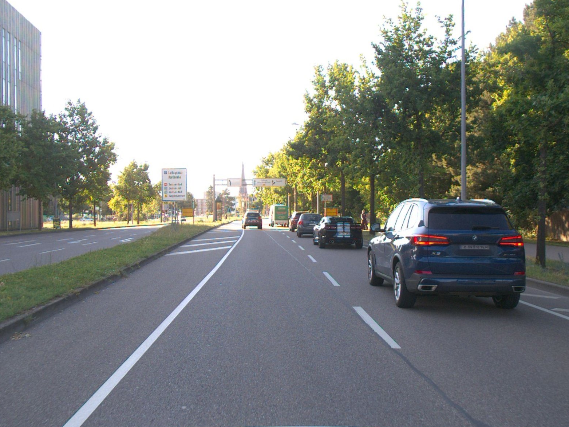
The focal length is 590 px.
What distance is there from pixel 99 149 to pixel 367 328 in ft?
202

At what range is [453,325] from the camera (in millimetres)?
8102

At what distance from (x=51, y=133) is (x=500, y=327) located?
52.4 meters

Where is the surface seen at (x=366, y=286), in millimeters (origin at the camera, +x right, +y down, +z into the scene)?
(1734, 1457, 12418)

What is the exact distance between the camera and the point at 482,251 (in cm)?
823

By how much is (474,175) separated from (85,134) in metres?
41.2

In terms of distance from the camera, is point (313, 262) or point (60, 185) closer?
point (313, 262)

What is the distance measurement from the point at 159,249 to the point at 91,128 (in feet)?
159

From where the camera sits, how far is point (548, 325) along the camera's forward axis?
8227 mm

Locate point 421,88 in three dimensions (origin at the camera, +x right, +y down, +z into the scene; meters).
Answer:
(5.31, -4.62, 22.76)

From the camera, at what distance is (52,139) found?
54.0m

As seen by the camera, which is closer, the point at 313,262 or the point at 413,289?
the point at 413,289

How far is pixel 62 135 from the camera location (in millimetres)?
61025

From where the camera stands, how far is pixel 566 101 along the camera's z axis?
43.6 ft

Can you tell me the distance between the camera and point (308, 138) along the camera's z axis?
53868 millimetres

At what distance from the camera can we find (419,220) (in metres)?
9.20

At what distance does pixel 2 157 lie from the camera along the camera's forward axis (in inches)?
1679

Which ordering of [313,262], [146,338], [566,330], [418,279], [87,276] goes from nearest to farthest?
[146,338], [566,330], [418,279], [87,276], [313,262]

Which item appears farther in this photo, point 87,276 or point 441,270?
point 87,276

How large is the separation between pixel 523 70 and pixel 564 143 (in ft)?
32.5

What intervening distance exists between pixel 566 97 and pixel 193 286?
923 cm

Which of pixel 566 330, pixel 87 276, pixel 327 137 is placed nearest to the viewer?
pixel 566 330

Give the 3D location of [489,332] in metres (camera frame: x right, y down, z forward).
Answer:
(2.66, 1.47, 7.68)
